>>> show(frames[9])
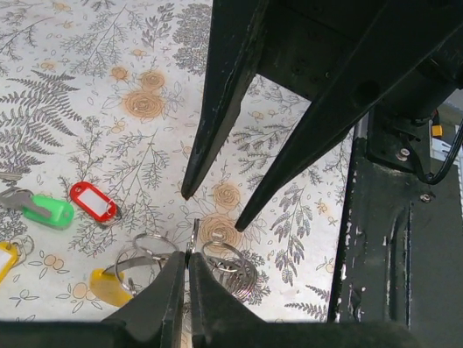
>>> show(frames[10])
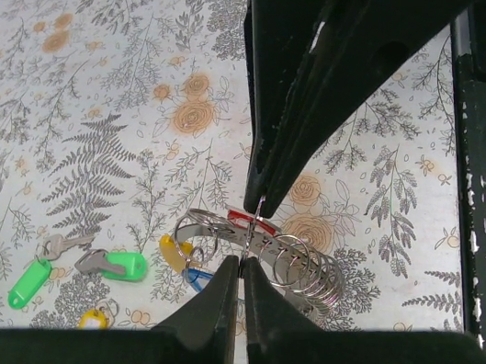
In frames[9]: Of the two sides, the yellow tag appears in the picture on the left.
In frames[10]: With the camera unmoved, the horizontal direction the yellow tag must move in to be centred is right.
